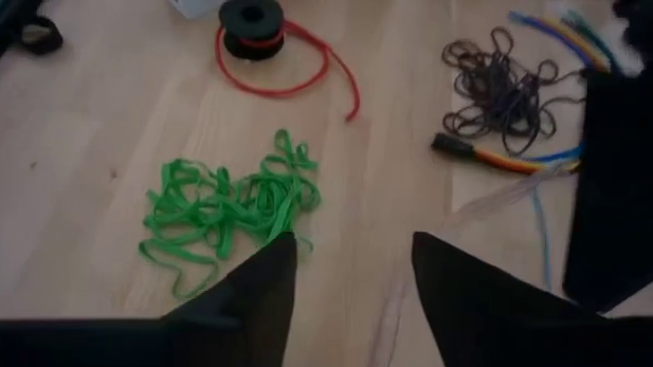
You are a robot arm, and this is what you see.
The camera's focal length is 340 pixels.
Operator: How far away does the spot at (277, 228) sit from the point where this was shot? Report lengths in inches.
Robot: Around 10.9 in
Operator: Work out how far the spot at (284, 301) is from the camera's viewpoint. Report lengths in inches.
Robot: Around 3.5 in
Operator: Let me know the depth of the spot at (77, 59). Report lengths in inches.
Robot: Around 14.0 in
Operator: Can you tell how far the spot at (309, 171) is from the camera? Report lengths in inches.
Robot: Around 12.7 in
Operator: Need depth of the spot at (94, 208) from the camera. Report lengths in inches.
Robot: Around 11.4 in
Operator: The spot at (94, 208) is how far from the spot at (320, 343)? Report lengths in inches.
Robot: Around 8.6 in
